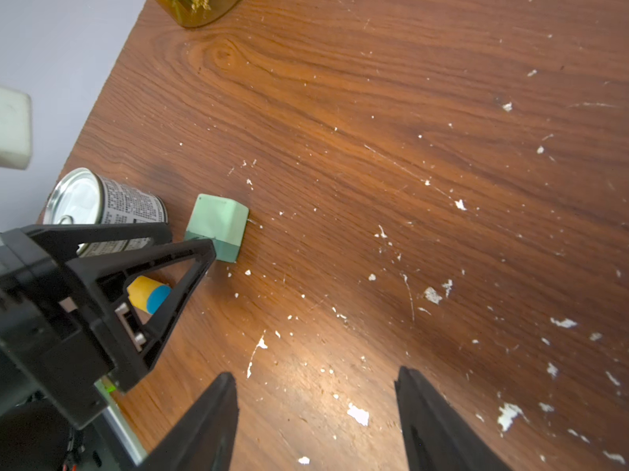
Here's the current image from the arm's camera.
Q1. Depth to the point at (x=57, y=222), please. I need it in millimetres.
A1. Roughly 226 mm from the viewpoint.

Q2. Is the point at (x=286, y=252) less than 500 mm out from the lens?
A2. Yep.

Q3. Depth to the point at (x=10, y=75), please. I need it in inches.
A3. 13.1 in.

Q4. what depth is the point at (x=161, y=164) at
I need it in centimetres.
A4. 30.7 cm from the camera.

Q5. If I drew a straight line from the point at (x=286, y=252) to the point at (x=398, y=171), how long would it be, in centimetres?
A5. 10.6 cm

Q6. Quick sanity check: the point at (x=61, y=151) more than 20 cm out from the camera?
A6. Yep.

